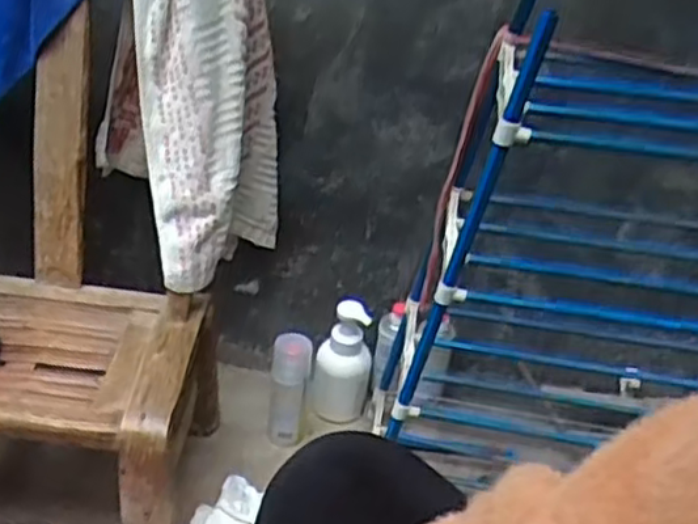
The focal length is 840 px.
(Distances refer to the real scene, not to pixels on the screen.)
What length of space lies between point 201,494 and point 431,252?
18.01 inches

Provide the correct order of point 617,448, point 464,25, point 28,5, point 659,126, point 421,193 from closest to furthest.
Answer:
point 617,448 < point 659,126 < point 28,5 < point 464,25 < point 421,193

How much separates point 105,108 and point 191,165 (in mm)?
177

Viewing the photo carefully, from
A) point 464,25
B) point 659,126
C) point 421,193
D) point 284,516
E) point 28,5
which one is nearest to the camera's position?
point 284,516

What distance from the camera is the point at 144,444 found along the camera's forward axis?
851 mm

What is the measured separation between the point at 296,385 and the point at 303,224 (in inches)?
8.84

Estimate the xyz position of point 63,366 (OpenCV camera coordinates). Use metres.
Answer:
(-0.328, 0.119, 0.935)

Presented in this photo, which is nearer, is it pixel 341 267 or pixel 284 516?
pixel 284 516

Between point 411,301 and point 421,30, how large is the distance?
0.335 meters

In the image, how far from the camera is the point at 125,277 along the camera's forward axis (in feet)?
4.140

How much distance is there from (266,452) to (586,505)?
0.969 metres

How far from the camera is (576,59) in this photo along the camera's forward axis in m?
0.917

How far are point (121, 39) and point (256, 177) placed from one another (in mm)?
232

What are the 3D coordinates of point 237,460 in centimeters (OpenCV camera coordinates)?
(-16.3, 29.0, 120.5)

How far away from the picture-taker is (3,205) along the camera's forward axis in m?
1.147

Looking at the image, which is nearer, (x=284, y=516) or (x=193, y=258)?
(x=284, y=516)

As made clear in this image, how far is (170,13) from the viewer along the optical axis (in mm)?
930

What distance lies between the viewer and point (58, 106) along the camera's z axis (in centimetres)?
97.9

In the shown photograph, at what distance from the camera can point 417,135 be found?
1148 mm

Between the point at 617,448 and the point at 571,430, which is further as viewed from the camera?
the point at 571,430

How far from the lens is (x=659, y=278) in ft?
3.091

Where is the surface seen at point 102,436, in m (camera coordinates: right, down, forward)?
(-0.258, 0.183, 0.853)

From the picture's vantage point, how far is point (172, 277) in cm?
96.1
